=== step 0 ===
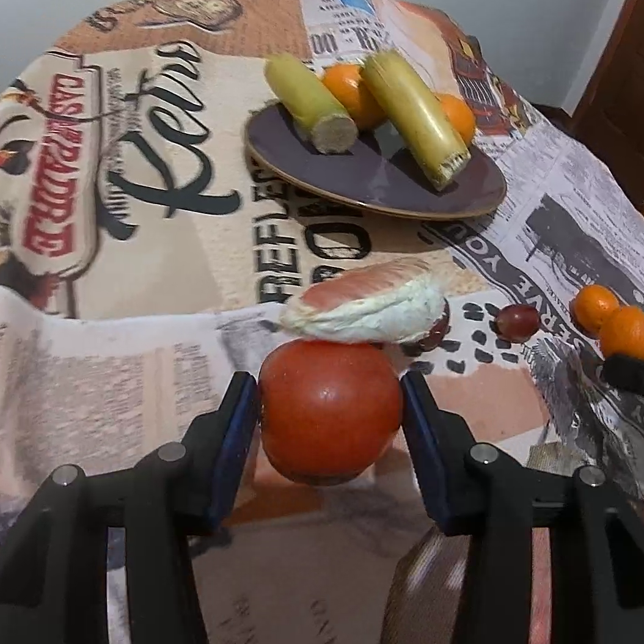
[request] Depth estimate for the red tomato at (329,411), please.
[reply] Estimated at 9.6 centimeters.
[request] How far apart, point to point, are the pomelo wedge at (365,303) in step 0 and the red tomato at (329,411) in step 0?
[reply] Somewhere around 3.4 centimeters.
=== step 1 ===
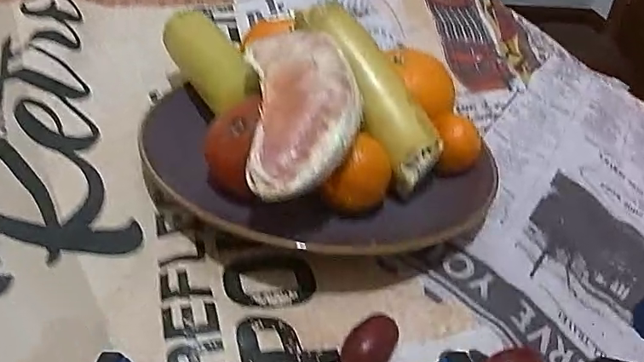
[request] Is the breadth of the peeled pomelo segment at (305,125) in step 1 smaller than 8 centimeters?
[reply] Yes
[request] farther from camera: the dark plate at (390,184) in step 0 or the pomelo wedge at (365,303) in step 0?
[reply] The dark plate, by depth.
